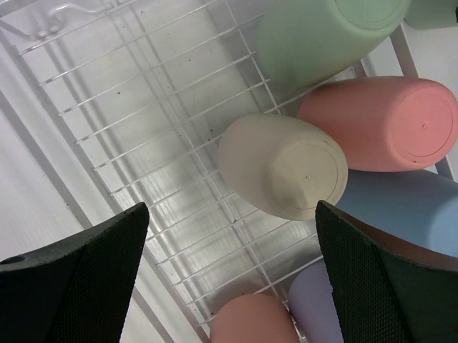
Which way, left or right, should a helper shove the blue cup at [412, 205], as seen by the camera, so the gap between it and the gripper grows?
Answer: Right
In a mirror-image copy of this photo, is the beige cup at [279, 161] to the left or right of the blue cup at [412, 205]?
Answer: Right
